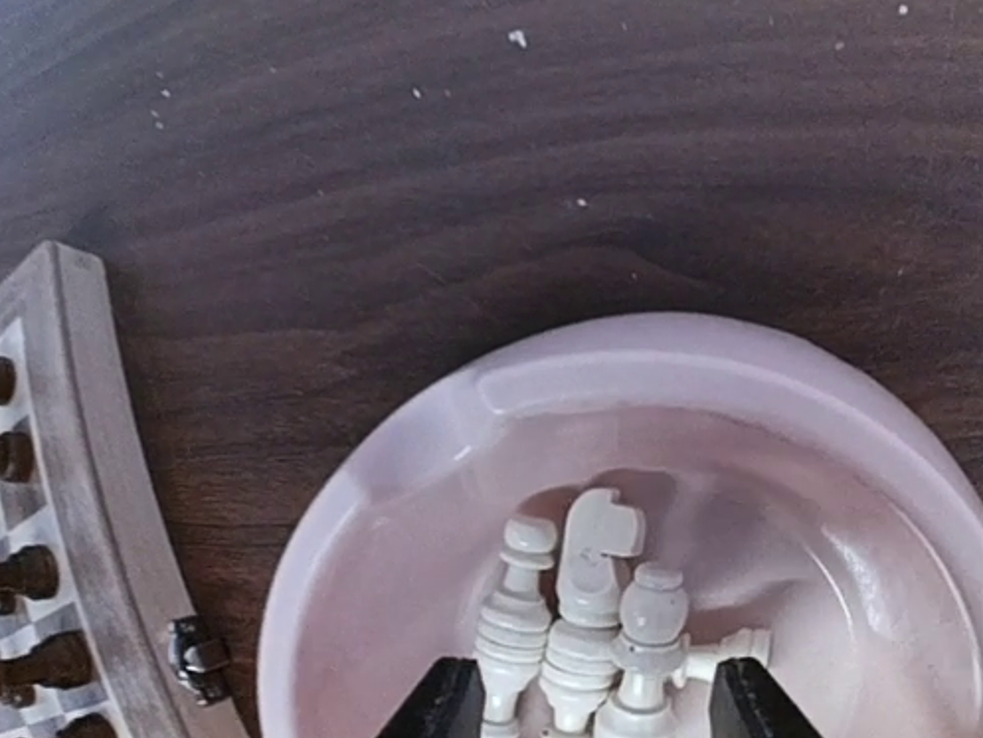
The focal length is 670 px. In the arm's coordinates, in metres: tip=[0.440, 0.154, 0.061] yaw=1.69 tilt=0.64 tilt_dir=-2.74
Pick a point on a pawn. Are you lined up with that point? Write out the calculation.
Pawn: at (517, 616)
Going straight down, the gripper lands at: (633, 636)
Gap right in the picture ≈ -0.026 m
Gap up in the picture ≈ 0.003 m
Picture right, in the arm's axes = (cos(yaw), sin(yaw)) = (cos(1.69), sin(1.69)) = (-0.119, 0.993)
Picture up, in the arm's axes = (-sin(yaw), cos(yaw)) = (-0.993, -0.119)
Move = gap right * picture right + gap up * picture up = -0.026 * (-0.119, 0.993) + 0.003 * (-0.993, -0.119) = (0.000, -0.026) m
Target = tip + move = (0.440, 0.154) + (0.000, -0.026) = (0.440, 0.128) m
Length of the move = sqrt(0.000^2 + (-0.026)^2) = 0.026 m
Lined up (within 0.02 m)? 0.026 >= 0.02, so no
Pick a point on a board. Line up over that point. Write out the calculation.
Board: at (86, 507)
Going straight down, the gripper lands at: (633, 636)
Gap right in the picture ≈ -0.152 m
Gap up in the picture ≈ 0.019 m
Picture right, in the arm's axes = (cos(yaw), sin(yaw)) = (cos(1.69), sin(1.69)) = (-0.119, 0.993)
Picture up, in the arm's axes = (-sin(yaw), cos(yaw)) = (-0.993, -0.119)
Move = gap right * picture right + gap up * picture up = -0.152 * (-0.119, 0.993) + 0.019 * (-0.993, -0.119) = (-0.001, -0.153) m
Target = tip + move = (0.440, 0.154) + (-0.001, -0.153) = (0.439, 0.001) m
Length of the move = sqrt((-0.001)^2 + (-0.153)^2) = 0.153 m
Lined up already (within 0.02 m)? 0.153 >= 0.02, so no
